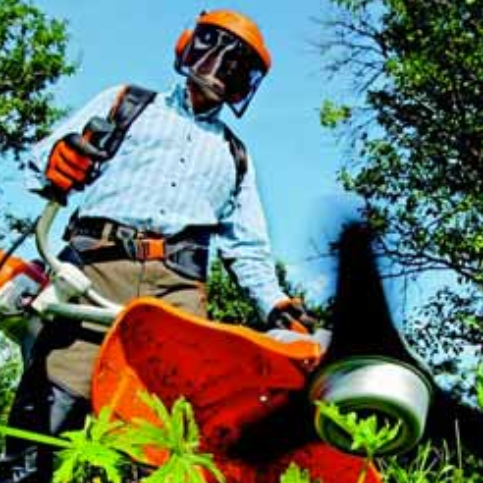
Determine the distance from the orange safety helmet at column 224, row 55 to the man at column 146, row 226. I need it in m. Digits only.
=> 0.67
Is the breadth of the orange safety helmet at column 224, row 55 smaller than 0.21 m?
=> Nope
